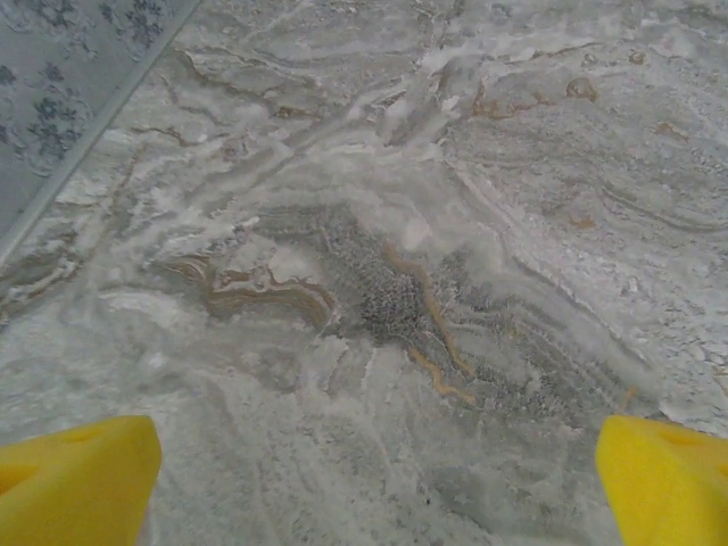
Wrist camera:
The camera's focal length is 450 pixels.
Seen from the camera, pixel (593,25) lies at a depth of 22.6 cm.
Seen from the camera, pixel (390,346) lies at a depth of 16.2 cm.
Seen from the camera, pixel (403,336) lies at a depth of 16.3 cm.
